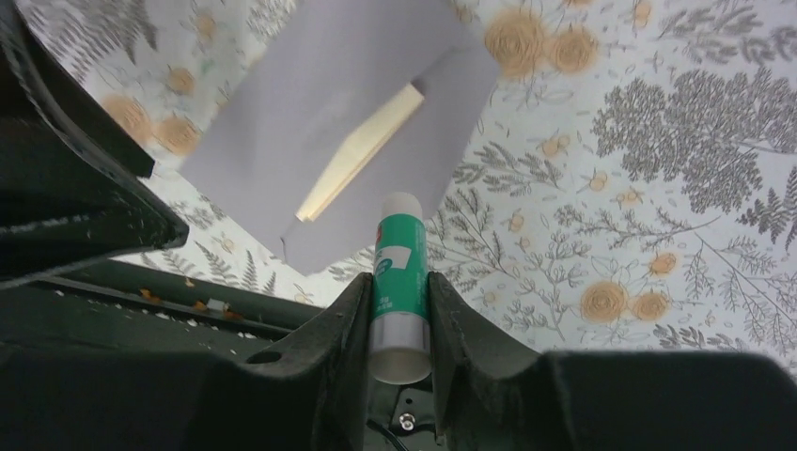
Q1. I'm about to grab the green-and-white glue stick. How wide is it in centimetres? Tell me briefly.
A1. About 1.7 centimeters.

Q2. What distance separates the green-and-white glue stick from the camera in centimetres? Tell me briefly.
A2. Estimated at 11.5 centimeters.

